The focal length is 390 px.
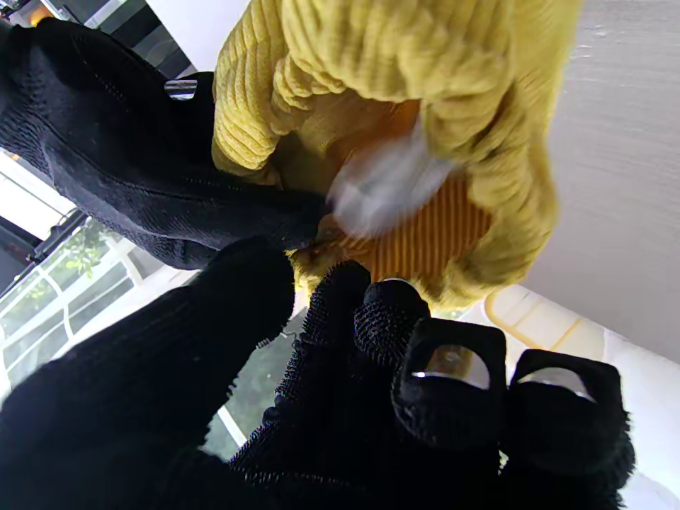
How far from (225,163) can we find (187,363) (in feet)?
0.27

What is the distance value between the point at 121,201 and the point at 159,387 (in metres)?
0.08

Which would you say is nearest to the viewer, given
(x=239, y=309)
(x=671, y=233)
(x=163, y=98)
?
(x=239, y=309)

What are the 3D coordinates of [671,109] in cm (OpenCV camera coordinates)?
(20.0, -8.8, 23.6)

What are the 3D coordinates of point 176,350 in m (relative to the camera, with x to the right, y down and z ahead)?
(-0.028, 0.016, 0.065)

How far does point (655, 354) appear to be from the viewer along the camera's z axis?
1.386ft

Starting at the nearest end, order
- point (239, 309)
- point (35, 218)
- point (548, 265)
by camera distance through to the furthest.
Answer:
point (239, 309) → point (548, 265) → point (35, 218)

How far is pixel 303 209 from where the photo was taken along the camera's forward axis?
0.14 metres

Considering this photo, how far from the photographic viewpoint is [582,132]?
11.56 inches

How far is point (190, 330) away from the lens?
68 millimetres

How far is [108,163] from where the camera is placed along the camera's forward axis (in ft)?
0.39

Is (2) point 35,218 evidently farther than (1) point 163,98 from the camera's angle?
Yes

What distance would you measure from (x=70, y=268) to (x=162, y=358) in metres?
1.03

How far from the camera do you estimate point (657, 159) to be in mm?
266

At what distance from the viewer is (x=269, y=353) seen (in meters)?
0.55

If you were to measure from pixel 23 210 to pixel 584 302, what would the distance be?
101.75 inches

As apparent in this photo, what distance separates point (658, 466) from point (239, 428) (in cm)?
45.9

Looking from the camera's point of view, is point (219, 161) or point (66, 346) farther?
point (66, 346)

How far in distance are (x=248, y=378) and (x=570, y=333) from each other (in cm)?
41.8

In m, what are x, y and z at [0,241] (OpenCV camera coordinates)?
(-2.335, -0.094, 2.628)

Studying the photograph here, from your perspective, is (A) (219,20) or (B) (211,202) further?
(A) (219,20)

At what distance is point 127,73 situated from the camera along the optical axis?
0.14 meters

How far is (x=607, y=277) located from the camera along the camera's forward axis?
15.44 inches
